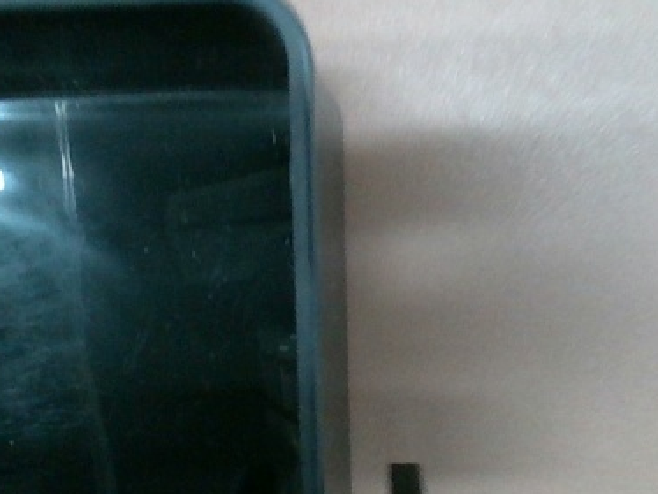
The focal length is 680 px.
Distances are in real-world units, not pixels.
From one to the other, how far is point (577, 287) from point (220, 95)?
0.126 metres

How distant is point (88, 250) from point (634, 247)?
173 mm

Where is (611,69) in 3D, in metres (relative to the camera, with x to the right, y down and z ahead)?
(0.086, -0.054, 0.203)

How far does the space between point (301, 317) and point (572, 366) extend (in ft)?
0.411

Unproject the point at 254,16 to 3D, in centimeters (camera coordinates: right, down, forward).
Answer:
(-1.3, -4.1, 12.2)

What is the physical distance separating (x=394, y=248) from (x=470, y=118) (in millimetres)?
48

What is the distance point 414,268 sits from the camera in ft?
0.724

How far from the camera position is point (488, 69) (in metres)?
0.209

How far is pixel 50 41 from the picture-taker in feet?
0.488

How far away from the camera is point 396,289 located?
0.730ft

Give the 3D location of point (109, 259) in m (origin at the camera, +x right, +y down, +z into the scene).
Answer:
(-0.069, 0.004, 0.221)

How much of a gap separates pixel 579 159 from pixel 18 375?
0.195 m

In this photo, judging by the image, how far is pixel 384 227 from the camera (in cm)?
22.1

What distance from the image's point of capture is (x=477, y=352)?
22.1 cm

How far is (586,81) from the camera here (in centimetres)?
20.4

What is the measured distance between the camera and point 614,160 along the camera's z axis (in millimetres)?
206

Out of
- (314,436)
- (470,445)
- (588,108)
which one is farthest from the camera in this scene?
(470,445)

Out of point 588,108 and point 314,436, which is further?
point 588,108

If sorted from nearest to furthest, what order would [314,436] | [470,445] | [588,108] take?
[314,436], [588,108], [470,445]

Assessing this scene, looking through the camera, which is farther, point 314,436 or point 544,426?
point 544,426

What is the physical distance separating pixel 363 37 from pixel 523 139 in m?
0.059

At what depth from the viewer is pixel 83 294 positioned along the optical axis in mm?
224
